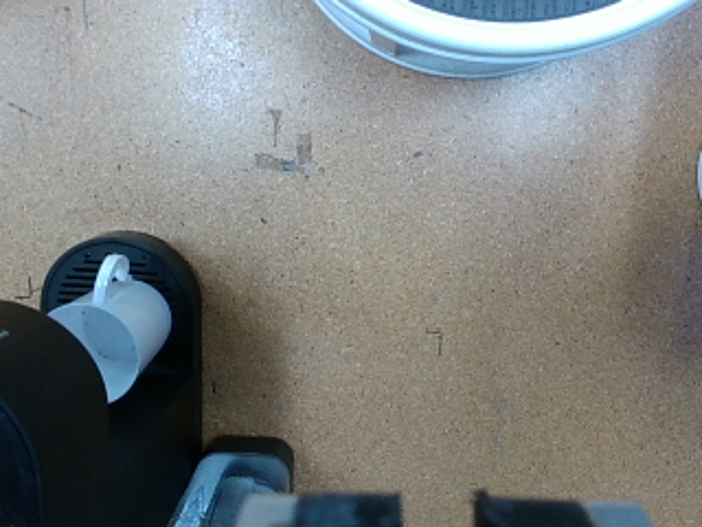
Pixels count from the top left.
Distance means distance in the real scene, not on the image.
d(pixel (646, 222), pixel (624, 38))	24.0 cm
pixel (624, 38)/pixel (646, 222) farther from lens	Pixel (646, 222)
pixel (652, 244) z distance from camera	53.7 cm
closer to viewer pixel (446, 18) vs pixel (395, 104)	Pixel (446, 18)
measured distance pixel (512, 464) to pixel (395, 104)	32.0 cm
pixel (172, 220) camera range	54.1 cm
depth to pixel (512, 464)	58.1 cm
